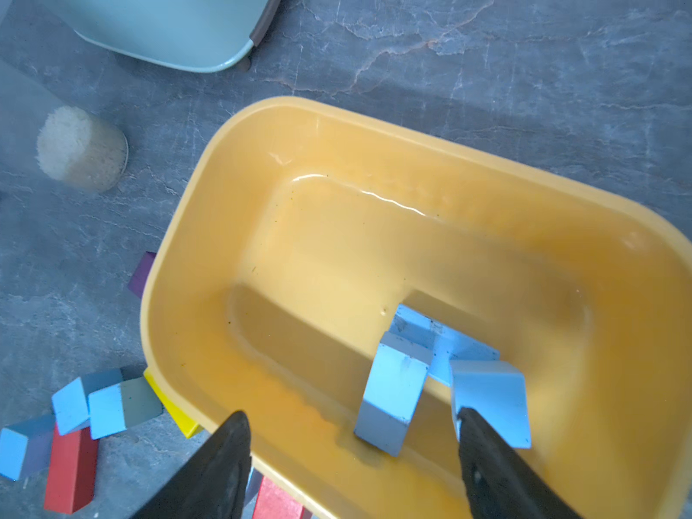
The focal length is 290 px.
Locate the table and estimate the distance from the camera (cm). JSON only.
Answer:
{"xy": [530, 68], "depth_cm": 19.0}

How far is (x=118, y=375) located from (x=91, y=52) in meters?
0.311

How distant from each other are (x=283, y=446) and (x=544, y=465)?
0.142 metres

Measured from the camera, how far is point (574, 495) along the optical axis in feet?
0.439

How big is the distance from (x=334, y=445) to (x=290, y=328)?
0.248 feet

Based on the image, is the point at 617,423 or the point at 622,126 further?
the point at 622,126

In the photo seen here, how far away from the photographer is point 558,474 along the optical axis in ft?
0.493

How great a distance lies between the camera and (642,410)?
0.116 m

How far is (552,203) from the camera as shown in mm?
123

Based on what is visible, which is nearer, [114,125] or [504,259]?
[504,259]

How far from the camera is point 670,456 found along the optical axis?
10.0 centimetres

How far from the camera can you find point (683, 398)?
102 millimetres

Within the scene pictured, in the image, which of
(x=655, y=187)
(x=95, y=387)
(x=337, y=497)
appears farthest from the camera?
(x=95, y=387)

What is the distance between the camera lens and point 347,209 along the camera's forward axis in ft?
0.676

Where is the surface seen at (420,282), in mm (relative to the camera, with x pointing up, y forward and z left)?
(-14, 187, -48)

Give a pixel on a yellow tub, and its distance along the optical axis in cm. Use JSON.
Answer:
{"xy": [306, 117], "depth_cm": 16.0}

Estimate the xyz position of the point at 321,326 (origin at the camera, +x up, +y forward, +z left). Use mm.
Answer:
(-43, 201, 16)

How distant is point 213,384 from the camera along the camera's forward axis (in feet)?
0.549

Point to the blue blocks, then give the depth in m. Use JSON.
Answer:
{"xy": [389, 395], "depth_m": 0.159}

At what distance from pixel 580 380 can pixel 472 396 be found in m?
0.077
